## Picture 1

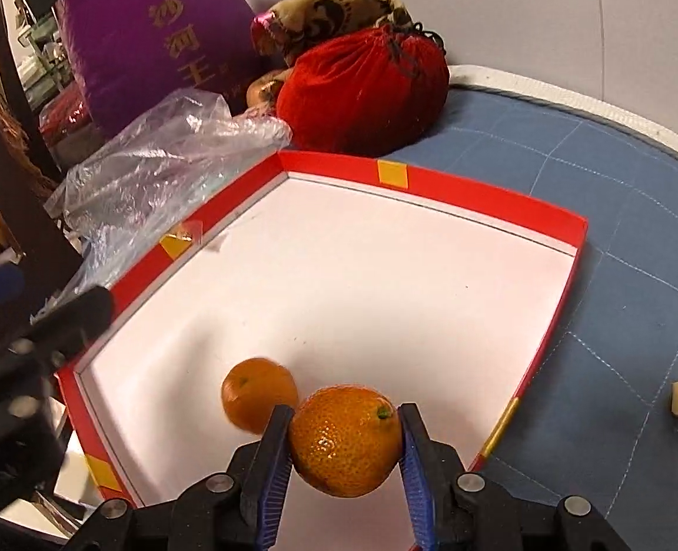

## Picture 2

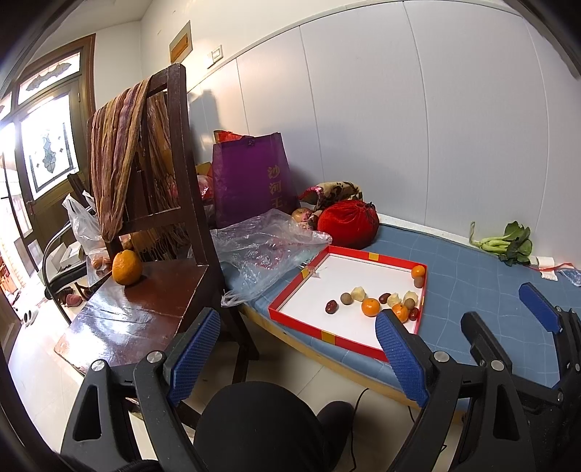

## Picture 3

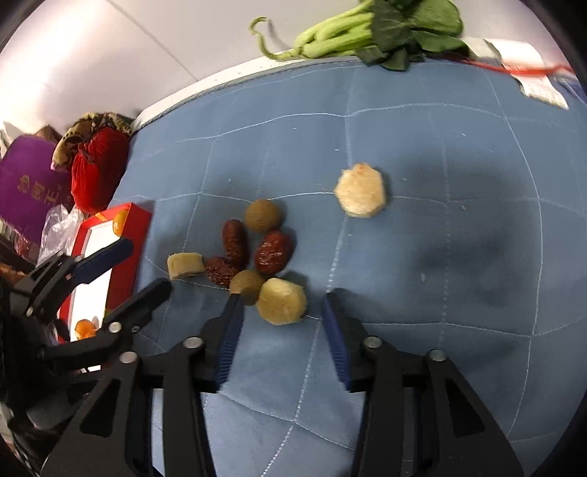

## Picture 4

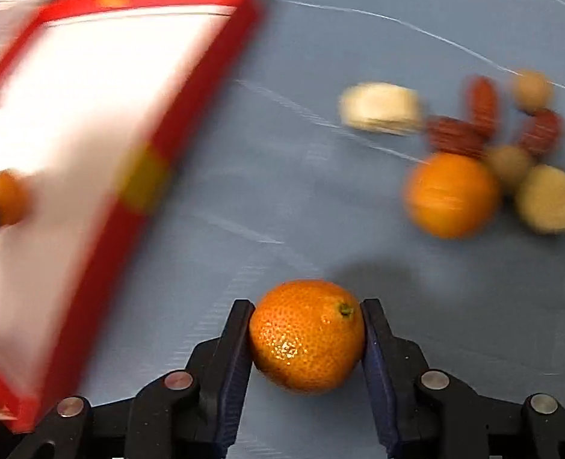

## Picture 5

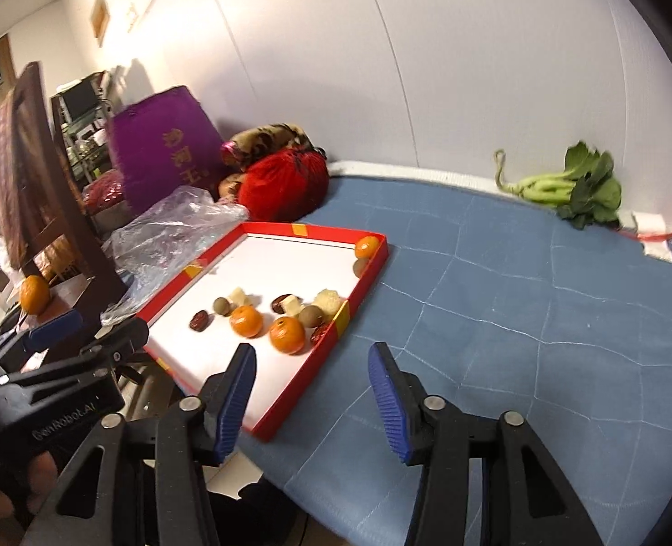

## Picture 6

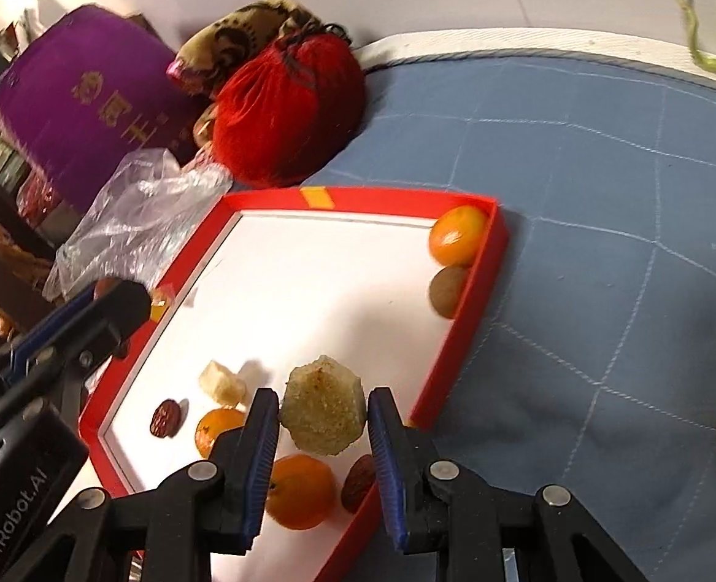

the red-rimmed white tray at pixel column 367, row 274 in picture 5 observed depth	11.8 inches.
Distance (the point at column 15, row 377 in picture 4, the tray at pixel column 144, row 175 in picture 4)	5.5 inches.
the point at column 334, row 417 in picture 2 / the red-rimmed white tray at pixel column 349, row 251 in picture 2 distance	17.6 inches.
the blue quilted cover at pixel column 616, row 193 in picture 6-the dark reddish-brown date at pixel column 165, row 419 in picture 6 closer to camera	The blue quilted cover.
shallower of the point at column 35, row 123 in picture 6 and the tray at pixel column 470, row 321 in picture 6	The tray at pixel column 470, row 321 in picture 6.
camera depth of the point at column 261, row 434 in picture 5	7.3 inches.
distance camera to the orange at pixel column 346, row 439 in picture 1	3.6 inches.
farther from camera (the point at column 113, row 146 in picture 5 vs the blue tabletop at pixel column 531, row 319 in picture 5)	The point at column 113, row 146 in picture 5.
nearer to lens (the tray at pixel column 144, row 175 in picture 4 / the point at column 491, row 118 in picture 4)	The point at column 491, row 118 in picture 4.
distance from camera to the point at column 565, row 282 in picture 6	6.5 inches.
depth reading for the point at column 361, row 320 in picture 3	4.1 inches.
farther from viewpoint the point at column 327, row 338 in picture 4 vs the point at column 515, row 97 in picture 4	The point at column 515, row 97 in picture 4.
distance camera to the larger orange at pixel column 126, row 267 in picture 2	16.4 inches.
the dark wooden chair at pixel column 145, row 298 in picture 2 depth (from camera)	15.6 inches.
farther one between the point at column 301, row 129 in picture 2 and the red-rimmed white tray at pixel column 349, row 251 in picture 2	The point at column 301, row 129 in picture 2.
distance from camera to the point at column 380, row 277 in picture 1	8.3 inches.
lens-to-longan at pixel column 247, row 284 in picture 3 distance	5.1 inches.
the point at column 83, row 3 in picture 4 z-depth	9.1 inches.
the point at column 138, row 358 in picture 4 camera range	5.6 inches.
